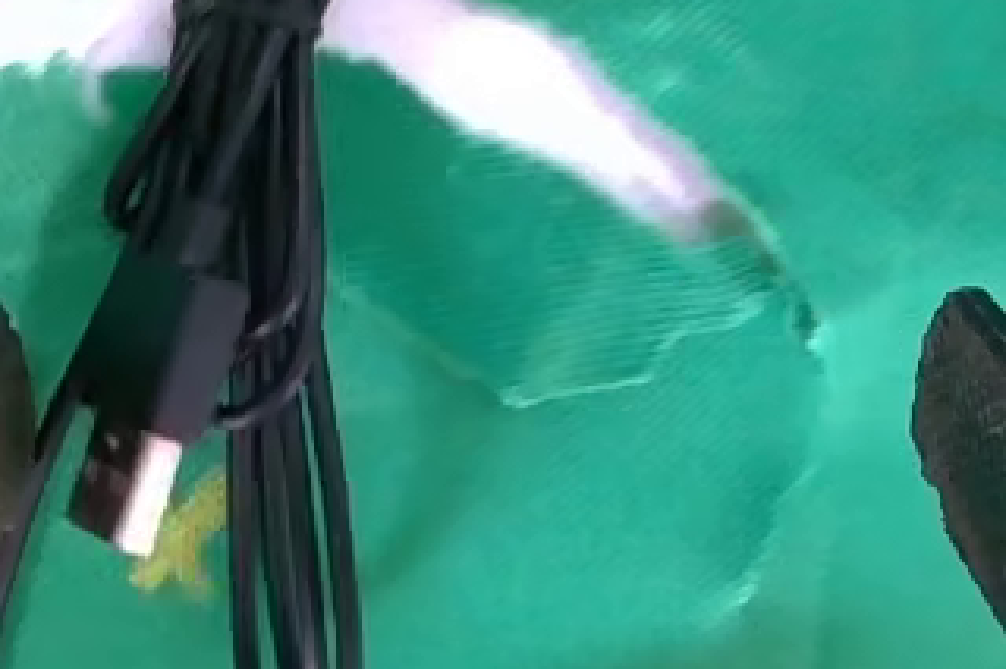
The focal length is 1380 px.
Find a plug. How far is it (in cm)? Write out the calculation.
Pixel: (161, 337)
Endpoints: (83, 527), (193, 270)
Size in the image = sqrt((193 - 83)^2 + (527 - 270)^2) = 280 px
Physical size: about 2.9 cm
Depth = focal length * physical size / size in the image = 1380 * 2.9 / 280 = 14.3 cm
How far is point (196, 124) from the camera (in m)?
0.142
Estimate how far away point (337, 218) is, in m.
0.155
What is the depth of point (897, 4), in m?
0.177
